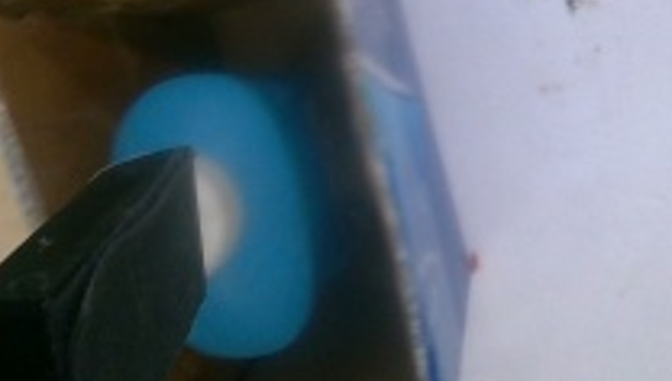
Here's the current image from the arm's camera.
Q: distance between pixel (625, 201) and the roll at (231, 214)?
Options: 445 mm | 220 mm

220 mm

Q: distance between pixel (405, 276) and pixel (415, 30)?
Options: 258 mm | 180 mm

180 mm

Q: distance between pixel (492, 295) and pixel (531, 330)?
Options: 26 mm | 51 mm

26 mm

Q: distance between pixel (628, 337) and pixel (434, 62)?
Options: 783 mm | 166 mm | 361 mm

166 mm

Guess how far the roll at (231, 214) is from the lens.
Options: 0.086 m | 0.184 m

0.184 m

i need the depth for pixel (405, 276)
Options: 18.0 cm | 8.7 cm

18.0 cm

